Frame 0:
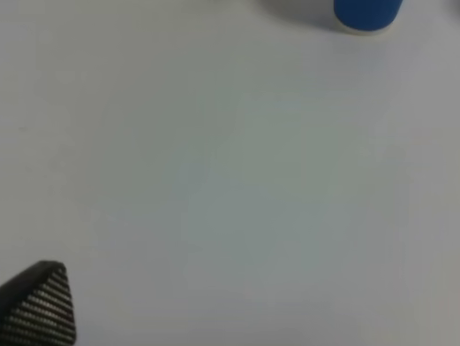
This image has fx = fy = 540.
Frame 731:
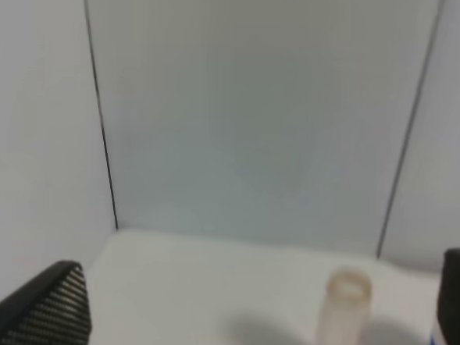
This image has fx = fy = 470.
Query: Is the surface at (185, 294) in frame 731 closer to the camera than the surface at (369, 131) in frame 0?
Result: No.
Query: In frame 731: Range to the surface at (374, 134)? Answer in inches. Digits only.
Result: 23.4
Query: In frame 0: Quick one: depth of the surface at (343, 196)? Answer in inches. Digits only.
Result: 14.5
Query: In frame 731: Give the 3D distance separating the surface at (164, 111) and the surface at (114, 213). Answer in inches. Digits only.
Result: 8.1
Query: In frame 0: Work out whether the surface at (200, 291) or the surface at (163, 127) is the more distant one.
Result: surface at (163, 127)
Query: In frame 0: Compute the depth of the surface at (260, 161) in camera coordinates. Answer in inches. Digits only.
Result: 15.4
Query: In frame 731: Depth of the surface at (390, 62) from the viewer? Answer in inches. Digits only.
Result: 21.5
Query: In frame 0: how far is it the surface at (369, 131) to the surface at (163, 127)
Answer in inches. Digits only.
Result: 6.2
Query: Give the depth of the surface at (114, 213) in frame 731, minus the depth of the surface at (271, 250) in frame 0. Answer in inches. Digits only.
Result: 16.0
